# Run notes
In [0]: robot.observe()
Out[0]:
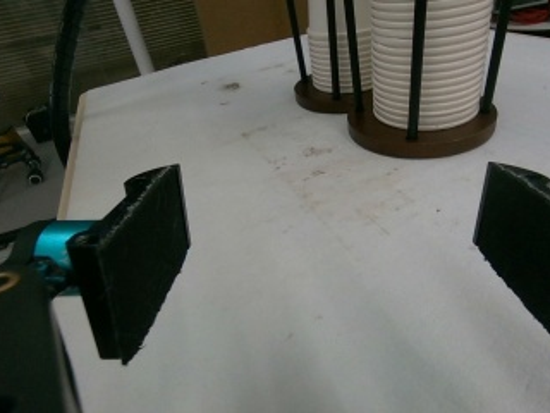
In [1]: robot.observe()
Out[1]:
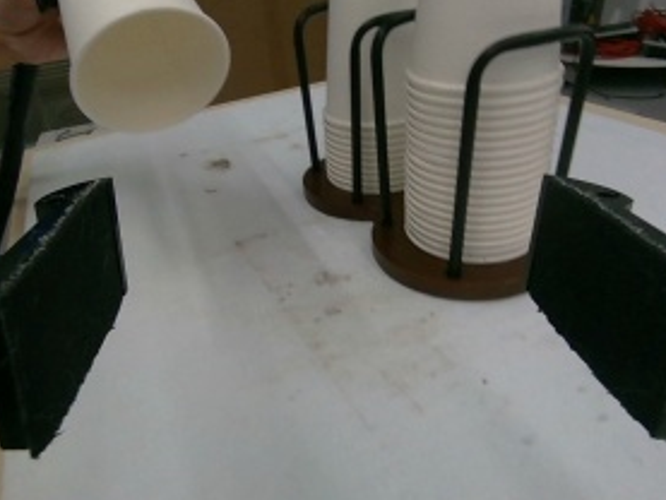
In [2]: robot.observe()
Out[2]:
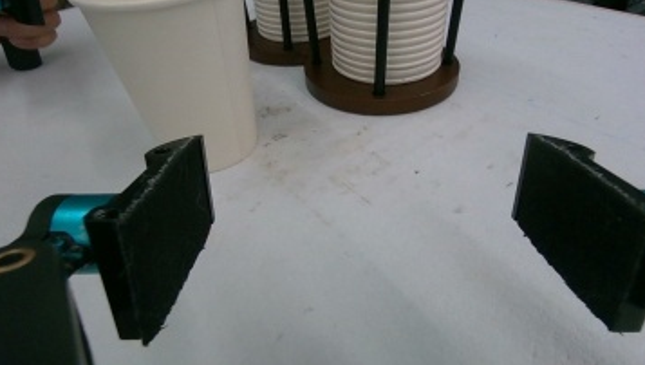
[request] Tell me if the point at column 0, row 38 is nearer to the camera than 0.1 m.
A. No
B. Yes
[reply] A
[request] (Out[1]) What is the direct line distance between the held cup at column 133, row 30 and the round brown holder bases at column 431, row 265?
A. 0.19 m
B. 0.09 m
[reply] A
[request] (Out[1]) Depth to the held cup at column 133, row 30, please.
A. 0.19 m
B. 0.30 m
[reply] A
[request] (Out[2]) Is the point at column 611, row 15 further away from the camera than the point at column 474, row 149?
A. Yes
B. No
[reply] A
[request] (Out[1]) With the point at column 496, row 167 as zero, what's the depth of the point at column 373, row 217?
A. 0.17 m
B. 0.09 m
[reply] B
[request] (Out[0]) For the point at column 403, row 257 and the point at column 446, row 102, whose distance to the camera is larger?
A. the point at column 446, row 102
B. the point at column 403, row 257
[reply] A
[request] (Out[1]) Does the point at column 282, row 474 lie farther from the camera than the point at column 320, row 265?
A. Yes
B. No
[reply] B
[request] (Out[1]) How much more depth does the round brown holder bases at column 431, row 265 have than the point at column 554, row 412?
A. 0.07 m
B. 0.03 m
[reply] A
